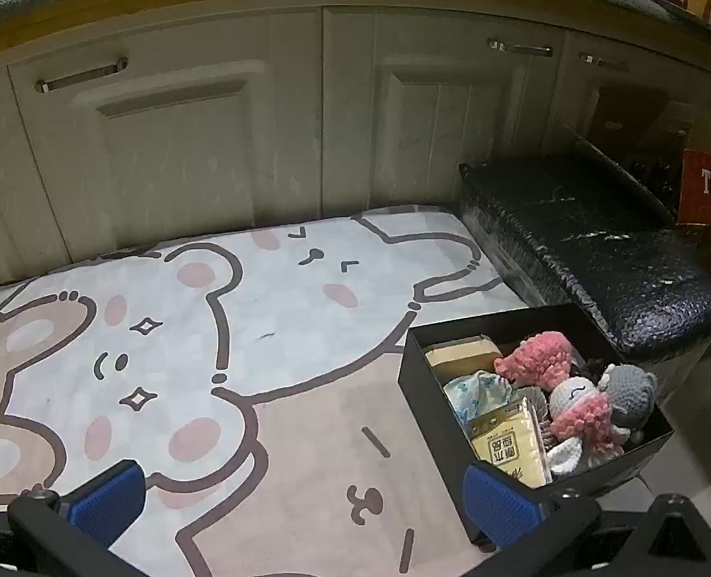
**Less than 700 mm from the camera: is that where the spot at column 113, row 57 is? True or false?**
True.

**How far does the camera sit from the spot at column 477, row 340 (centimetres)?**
It's 44.3 cm away.

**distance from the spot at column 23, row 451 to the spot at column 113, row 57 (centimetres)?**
They're about 41.4 cm apart.

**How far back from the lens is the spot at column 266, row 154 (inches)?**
The spot at column 266, row 154 sits about 22.8 in away.

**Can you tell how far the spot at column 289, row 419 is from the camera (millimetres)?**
I'd estimate 411 mm.

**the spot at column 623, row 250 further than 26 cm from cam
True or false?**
True.

